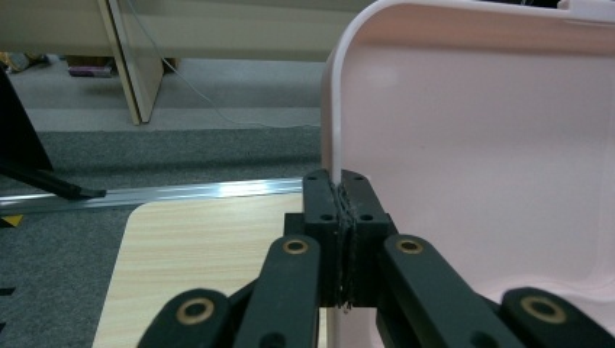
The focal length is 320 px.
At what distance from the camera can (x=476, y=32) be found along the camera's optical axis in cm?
16.4

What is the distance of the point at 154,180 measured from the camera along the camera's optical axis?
4.098 feet

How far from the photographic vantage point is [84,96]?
5.340 feet

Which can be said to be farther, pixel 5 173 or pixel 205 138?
pixel 205 138

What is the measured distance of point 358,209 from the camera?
0.083 meters

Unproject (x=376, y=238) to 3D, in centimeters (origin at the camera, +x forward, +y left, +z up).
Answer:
(7.7, -1.7, -1.6)

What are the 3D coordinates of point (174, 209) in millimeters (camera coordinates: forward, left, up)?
(360, 152, -40)

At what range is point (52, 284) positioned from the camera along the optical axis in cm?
90.2

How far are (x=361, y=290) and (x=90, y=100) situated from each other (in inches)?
76.43

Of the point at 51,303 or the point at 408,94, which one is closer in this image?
the point at 408,94

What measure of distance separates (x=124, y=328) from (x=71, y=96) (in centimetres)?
180.2

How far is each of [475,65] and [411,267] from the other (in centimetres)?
15.5

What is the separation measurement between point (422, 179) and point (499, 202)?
5.3 cm

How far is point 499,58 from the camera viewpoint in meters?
0.177

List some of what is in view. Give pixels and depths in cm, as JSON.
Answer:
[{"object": "lid", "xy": [472, 145], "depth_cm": 18.2}]

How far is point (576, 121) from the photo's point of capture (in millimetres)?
195

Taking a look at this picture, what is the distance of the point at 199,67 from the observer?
201.7cm

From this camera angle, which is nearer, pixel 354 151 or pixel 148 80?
pixel 354 151
